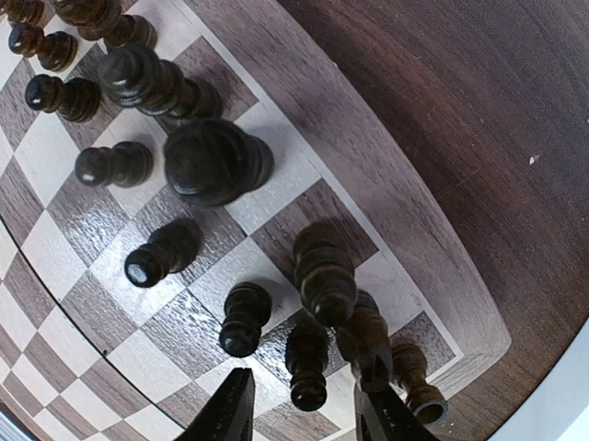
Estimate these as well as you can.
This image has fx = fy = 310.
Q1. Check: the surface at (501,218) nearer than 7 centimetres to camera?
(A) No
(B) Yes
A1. A

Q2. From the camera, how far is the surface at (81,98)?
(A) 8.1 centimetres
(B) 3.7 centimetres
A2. A

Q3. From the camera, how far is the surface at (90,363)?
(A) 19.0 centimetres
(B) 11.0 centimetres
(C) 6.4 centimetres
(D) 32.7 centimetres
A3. B

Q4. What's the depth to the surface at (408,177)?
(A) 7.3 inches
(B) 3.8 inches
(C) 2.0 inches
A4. B

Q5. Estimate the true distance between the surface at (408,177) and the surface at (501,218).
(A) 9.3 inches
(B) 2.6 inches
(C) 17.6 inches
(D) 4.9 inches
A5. B

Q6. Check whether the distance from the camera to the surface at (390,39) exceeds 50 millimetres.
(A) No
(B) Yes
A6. B

